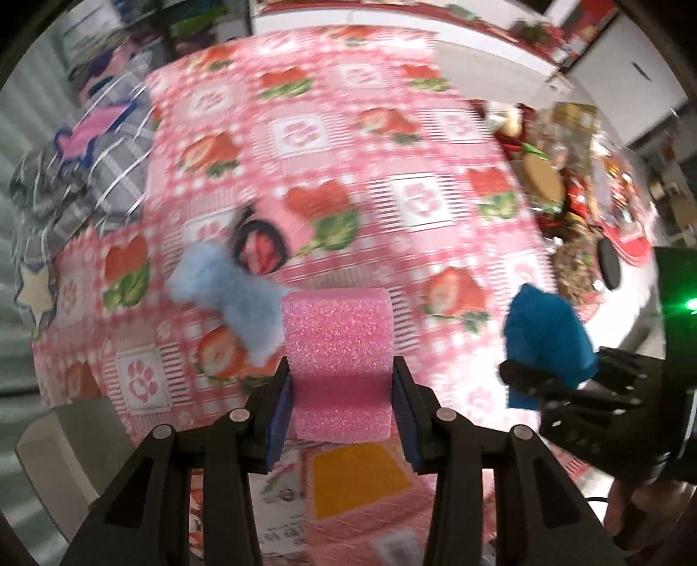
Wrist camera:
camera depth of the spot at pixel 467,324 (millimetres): 279
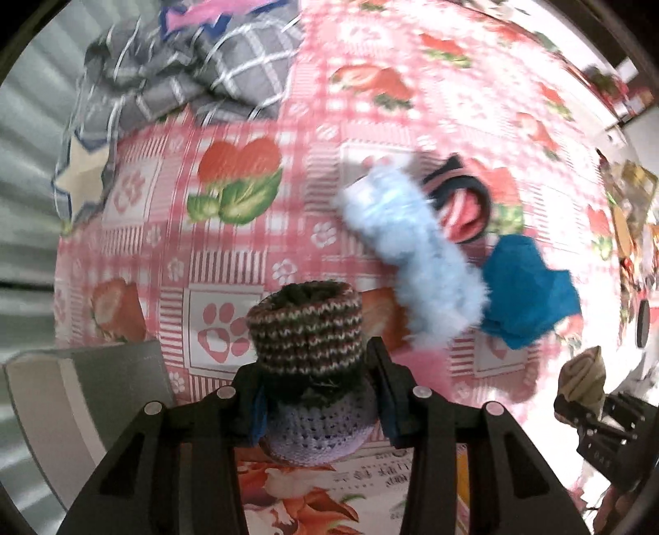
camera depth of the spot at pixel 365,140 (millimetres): 198
